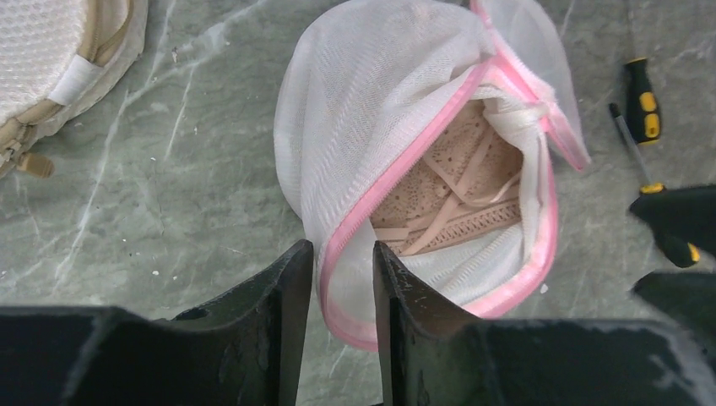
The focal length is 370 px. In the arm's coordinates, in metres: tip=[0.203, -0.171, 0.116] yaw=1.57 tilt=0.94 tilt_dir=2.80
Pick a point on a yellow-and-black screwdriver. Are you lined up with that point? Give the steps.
Yellow-and-black screwdriver: pixel (680, 251)
Where the gripper would land, going straight down: (283, 227)
Gap right in the picture ≈ 0.413 m
Gap up in the picture ≈ -0.034 m
Picture right, in the arm's axes = (cos(yaw), sin(yaw)) = (cos(1.57), sin(1.57)) = (0.001, 1.000)
Picture up, in the arm's axes = (-sin(yaw), cos(yaw)) = (-1.000, 0.001)
Move = gap right × picture right + gap up × picture up = 0.413 × (0.001, 1.000) + (-0.034) × (-1.000, 0.001) = (0.034, 0.413) m
New position = tip + move = (0.203, -0.171) + (0.034, 0.413) = (0.237, 0.242) m
Length of the move = √(0.034² + 0.413²) = 0.414 m
Lined up (within 0.02 m)? 0.414 ≥ 0.02, so no
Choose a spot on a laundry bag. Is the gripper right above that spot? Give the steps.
Laundry bag: pixel (425, 107)
Where the gripper would land, going straight down: (283, 227)
Gap right in the picture ≈ 0.029 m
Gap up in the picture ≈ 0.057 m
Picture right, in the arm's axes = (cos(yaw), sin(yaw)) = (cos(1.57), sin(1.57)) = (0.001, 1.000)
Picture up, in the arm's axes = (-sin(yaw), cos(yaw)) = (-1.000, 0.001)
Move = gap right × picture right + gap up × picture up = 0.029 × (0.001, 1.000) + 0.057 × (-1.000, 0.001) = (-0.057, 0.029) m
New position = tip + move = (0.203, -0.171) + (-0.057, 0.029) = (0.146, -0.142) m
Length of the move = √((-0.057)² + 0.029²) = 0.064 m
Lined up (within 0.02 m)? 0.064 ≥ 0.02, so no
